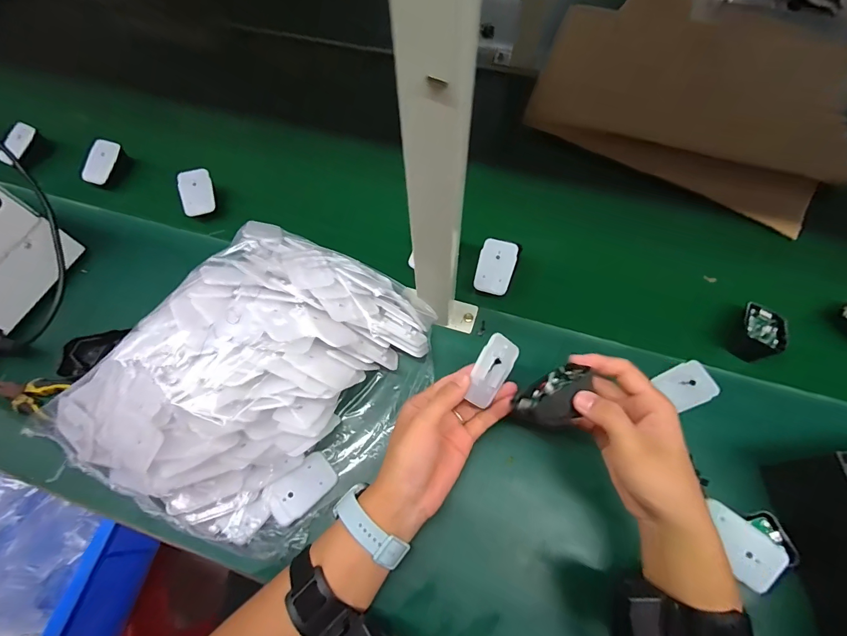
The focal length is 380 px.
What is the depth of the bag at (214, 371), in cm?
40.0
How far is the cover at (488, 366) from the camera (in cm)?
36.4
